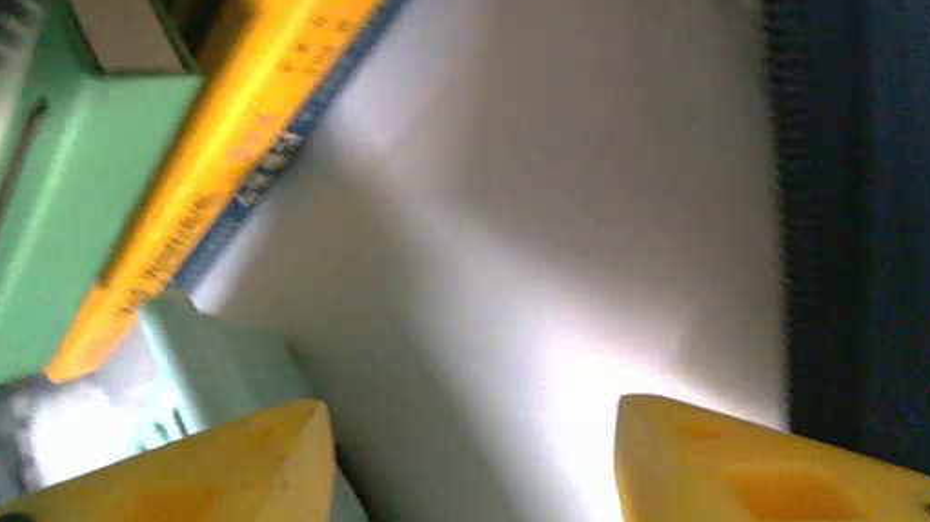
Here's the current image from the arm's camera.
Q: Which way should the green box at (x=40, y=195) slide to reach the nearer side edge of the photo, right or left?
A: left
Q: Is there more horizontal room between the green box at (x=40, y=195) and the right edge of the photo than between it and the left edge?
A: yes
